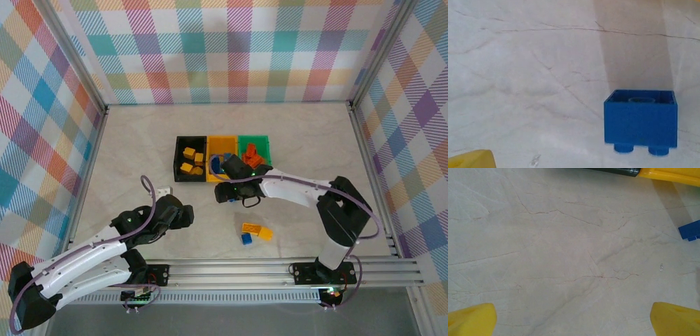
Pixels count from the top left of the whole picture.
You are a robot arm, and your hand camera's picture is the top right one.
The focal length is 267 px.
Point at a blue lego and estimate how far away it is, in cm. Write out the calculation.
Position in the image: (640, 119)
Edges: (604, 121), (677, 123)
Size in pixels = √((677 - 604)² + (123 - 121)²) = 73 px
True size ≈ 3.1 cm
Distance = focal length · true size / size in pixels = 267 · 3.1 / 73 = 11.3 cm
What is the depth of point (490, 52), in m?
0.164
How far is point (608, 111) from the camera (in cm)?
11.7
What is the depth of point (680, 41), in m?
0.137
